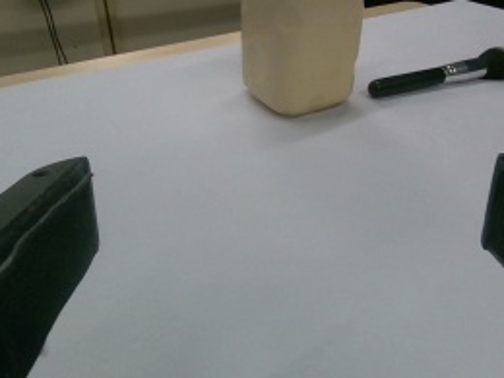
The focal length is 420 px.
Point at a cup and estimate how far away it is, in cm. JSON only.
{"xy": [301, 12], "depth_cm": 30.1}
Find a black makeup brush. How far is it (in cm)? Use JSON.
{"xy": [491, 66], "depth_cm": 41.0}
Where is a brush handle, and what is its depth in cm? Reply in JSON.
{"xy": [411, 82], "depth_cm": 38.8}
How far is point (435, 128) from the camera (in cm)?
33.9
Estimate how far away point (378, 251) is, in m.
0.228
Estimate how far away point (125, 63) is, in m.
0.525
